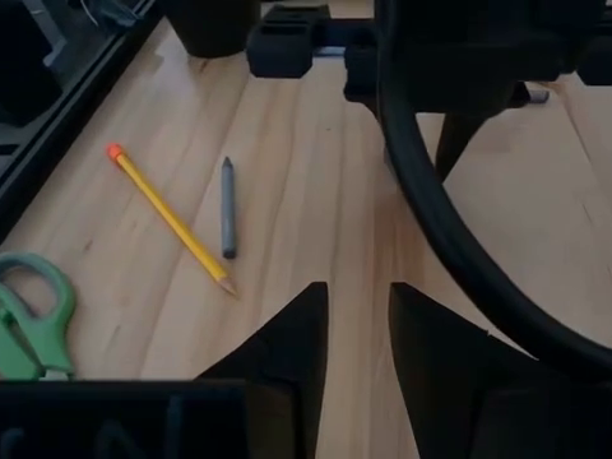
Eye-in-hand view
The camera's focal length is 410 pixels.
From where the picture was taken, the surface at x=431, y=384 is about 2.9 in away.
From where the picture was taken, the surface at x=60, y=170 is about 12.9 in away.
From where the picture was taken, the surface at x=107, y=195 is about 11.8 in away.
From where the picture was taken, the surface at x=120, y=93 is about 15.3 in away.
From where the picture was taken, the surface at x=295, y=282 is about 9.1 in away.
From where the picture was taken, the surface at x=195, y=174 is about 11.9 in away.
